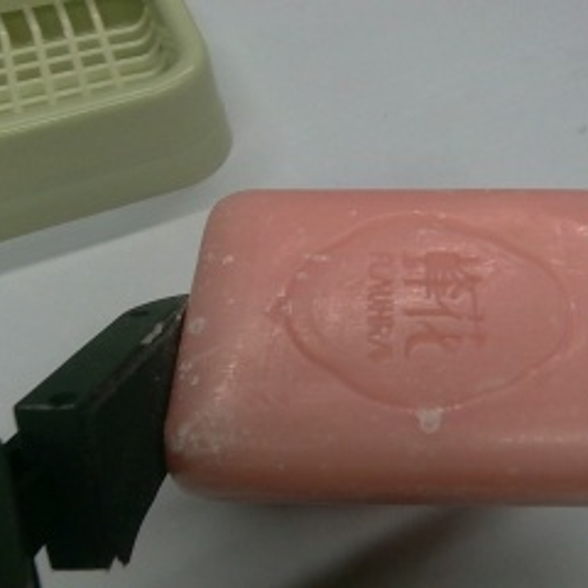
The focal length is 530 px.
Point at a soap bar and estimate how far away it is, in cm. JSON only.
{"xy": [425, 356], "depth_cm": 7.4}
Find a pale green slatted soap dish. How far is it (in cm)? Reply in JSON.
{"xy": [30, 113], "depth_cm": 13.1}
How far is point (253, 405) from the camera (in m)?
0.072
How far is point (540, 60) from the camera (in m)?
0.207
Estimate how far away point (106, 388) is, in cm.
6.5
